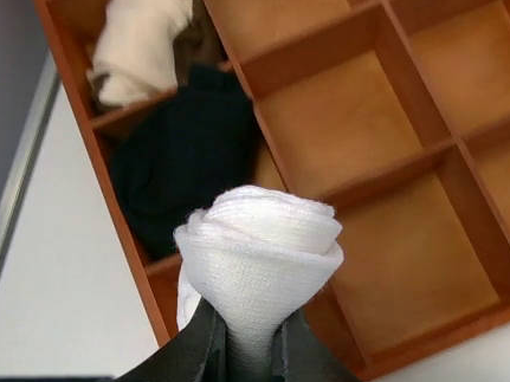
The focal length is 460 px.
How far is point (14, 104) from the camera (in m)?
0.321
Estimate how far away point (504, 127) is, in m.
0.239
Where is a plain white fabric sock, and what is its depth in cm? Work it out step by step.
Position in the image: (150, 6)
Edge pixels: (105, 23), (173, 39)
Apparent size = sqrt((173 - 105)^2 + (39 - 23)^2) = 70 px
Physical size ≈ 3.9 cm
Depth = focal length * physical size / apparent size = 460 * 3.9 / 70 = 25.6 cm
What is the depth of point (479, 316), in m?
0.225
